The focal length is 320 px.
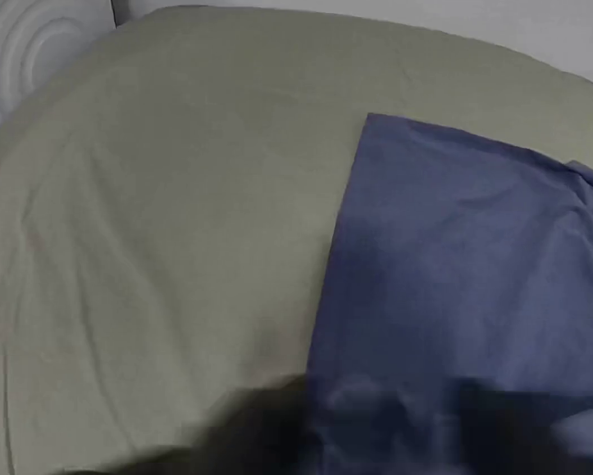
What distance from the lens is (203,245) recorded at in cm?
23.6

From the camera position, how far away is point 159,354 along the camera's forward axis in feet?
0.620

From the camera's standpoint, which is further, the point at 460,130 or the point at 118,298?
the point at 460,130

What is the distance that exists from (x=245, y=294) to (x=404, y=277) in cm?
10.7

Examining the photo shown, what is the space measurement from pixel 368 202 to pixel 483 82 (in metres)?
0.376

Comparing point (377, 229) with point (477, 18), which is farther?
point (477, 18)

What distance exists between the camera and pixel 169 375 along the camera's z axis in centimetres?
18.1

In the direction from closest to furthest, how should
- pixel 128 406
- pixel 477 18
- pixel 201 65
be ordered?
pixel 128 406, pixel 201 65, pixel 477 18

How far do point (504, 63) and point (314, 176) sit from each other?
0.570 meters

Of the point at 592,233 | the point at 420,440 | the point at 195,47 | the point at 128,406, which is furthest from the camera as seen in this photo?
the point at 195,47

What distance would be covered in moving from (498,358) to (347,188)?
175 mm

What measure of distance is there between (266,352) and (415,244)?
0.129m

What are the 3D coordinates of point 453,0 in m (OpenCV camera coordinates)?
(0.350, -0.622, 0.599)

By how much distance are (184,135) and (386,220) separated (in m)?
0.233

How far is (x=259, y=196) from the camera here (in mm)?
263

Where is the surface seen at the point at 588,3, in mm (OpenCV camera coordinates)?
(686, -644, 421)

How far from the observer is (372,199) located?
248 mm

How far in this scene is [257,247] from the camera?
23.2cm

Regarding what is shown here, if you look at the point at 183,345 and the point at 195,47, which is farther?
the point at 195,47

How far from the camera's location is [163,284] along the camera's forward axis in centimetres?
22.0

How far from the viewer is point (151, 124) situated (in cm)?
35.0

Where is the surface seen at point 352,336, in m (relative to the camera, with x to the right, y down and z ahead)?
(0.032, 0.060, 0.185)

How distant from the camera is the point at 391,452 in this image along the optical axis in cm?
12.4
